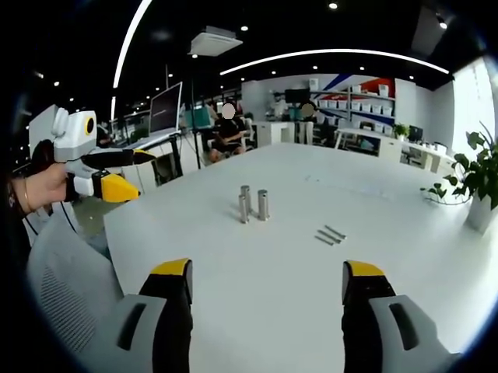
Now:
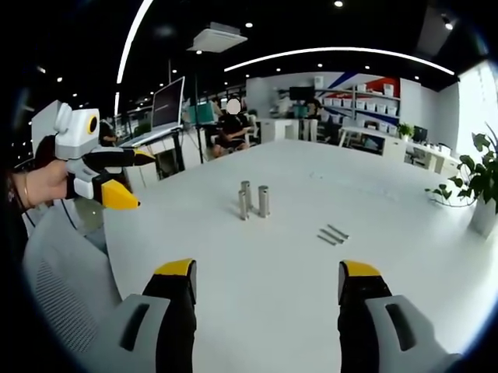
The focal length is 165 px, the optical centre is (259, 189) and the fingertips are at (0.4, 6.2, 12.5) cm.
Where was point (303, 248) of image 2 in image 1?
[301, 248]
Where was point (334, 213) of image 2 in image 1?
[331, 214]
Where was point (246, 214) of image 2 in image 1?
[246, 218]
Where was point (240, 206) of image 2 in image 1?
[240, 210]
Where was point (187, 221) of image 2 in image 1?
[188, 226]
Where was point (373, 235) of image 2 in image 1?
[370, 235]
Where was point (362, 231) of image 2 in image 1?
[359, 231]
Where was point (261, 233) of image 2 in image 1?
[261, 235]
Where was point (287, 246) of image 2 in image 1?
[286, 247]
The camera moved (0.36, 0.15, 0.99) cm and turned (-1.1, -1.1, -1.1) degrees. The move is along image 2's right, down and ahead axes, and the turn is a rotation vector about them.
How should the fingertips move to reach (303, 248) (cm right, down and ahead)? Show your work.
In image 1: (301, 248)
Lens distortion: small
With the camera's turn undone = (301, 248) rotated by (1.1, 1.1, 1.1) degrees = (303, 246)
Disparity in y = 246 - 248 = -2 px, too small to triangulate
Estimated depth: about 25.3 cm
Right of the camera: about 7.2 cm
Down from the camera: about 9.7 cm
From the fingertips = (right, down, depth) - fingertips = (7.2, 9.7, 25.3) - (0.4, 6.2, 12.5) = (6.8, 3.5, 12.8) cm
Between the fingers? no
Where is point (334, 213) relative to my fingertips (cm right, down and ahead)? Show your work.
In image 1: (331, 214)
Lens distortion: small
With the camera's turn undone = (331, 214) rotated by (1.1, 1.1, 1.1) degrees = (334, 212)
Disparity in y = 212 - 213 = -1 px, too small to triangulate
Estimated depth: about 33.4 cm
Right of the camera: about 16.5 cm
Down from the camera: about 5.2 cm
From the fingertips = (right, down, depth) - fingertips = (16.5, 5.2, 33.4) - (0.4, 6.2, 12.5) = (16.1, -1.0, 20.9) cm
Between the fingers? no
